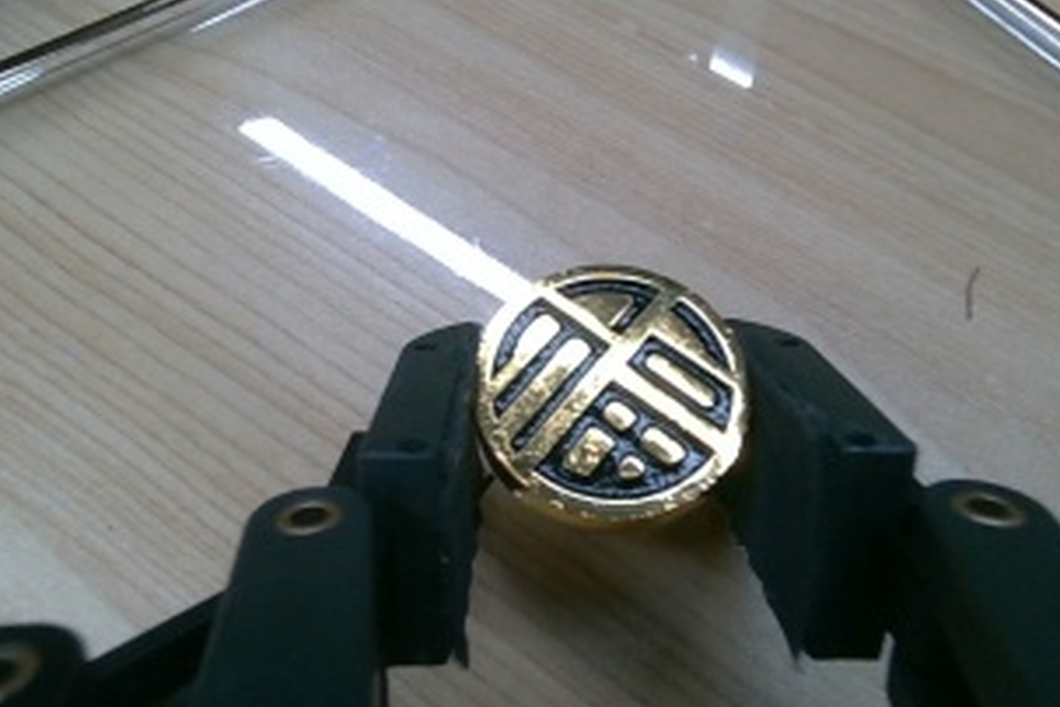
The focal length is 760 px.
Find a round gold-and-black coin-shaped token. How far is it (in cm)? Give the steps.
Pixel: (610, 404)
Endpoints: (477, 395), (743, 395)
Apparent size = 743 - 477 = 266 px
Real size: about 2.8 cm
Distance = focal length * real size / apparent size = 760 * 2.8 / 266 = 8.0 cm
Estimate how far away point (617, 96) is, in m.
0.148
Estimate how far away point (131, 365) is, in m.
0.123
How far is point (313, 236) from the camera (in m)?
0.134
